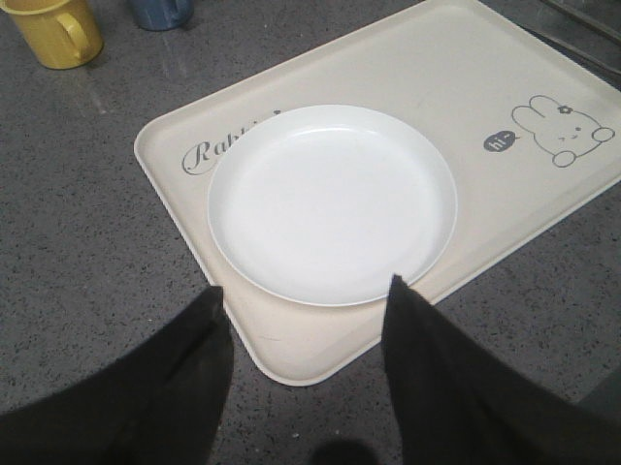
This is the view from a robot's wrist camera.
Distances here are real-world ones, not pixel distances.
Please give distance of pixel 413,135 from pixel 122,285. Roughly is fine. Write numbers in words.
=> Twenty-five centimetres
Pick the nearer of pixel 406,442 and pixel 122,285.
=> Pixel 406,442
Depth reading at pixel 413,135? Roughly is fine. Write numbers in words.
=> Thirty-nine centimetres
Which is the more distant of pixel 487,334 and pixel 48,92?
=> Pixel 48,92
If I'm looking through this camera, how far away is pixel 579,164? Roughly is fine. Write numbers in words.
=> Thirty-eight centimetres
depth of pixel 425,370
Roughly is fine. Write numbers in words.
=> Nine centimetres
